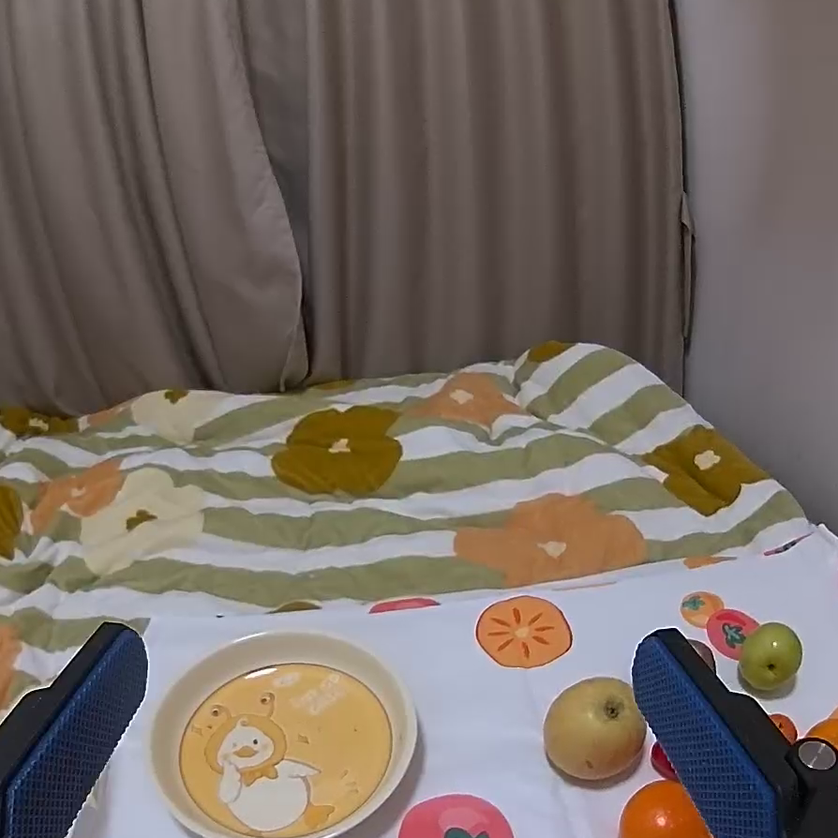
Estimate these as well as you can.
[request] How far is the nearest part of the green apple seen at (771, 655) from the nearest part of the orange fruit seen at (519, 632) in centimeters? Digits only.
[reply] 14.5
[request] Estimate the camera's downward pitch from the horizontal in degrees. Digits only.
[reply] 26
